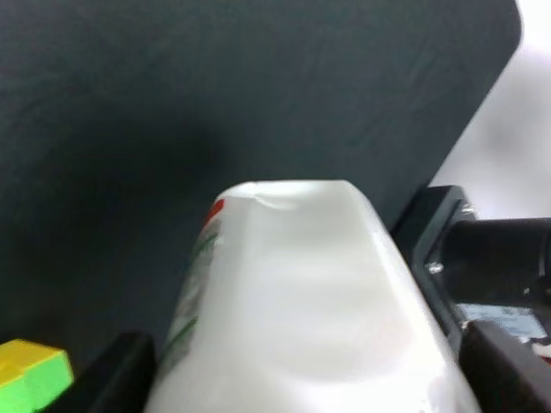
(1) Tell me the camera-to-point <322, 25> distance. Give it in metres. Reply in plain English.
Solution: Point <322, 25> sits 0.487 m from the camera.
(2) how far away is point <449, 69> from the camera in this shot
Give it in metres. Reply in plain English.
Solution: Looking through the camera, point <449, 69> is about 0.628 m away.
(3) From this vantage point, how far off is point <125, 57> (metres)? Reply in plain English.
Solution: Point <125, 57> lies at roughly 0.358 m from the camera.
